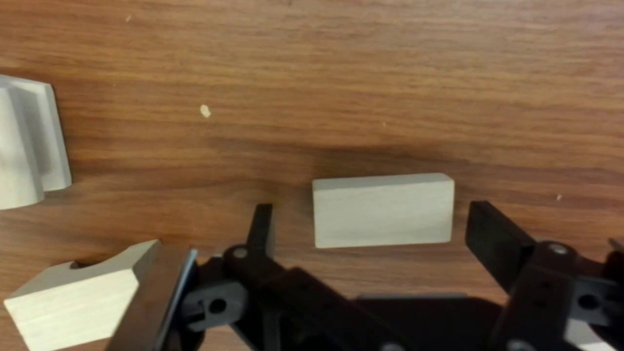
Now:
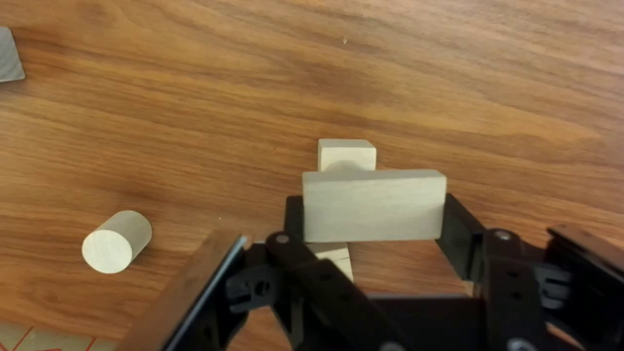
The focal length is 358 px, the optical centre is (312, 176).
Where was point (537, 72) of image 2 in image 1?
out of view
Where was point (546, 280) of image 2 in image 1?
on the gripper
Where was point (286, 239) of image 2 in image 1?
on the gripper
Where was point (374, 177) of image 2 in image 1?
moved
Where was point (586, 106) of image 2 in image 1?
out of view
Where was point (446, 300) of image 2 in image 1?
on the gripper
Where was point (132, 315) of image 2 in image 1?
out of view
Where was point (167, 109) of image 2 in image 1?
hidden
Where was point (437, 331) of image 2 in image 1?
on the gripper
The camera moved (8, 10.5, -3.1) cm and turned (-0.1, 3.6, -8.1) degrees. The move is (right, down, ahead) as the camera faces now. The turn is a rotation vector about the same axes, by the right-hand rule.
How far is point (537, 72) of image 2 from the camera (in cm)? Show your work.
Match in image 1: out of view, so can't triangulate
Depth by eye: about 21.9 cm
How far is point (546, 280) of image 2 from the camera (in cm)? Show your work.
Match in image 1: it moves with the camera, so can't triangulate
Depth by eye: about 11.5 cm
